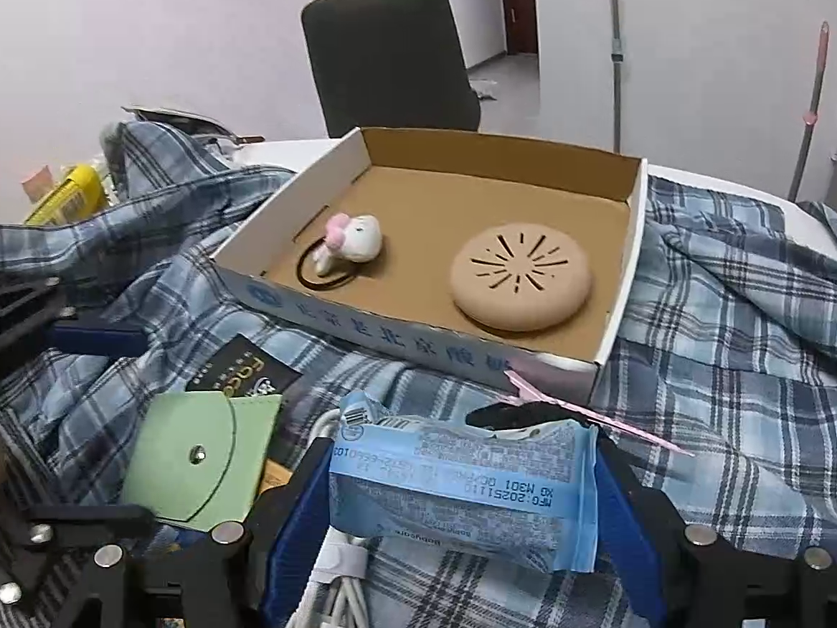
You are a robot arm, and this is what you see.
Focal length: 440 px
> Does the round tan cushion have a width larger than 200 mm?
no
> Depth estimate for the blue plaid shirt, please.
Approximately 197 mm.
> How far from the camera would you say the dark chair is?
Maybe 905 mm.
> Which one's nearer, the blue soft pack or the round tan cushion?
The blue soft pack, I think.
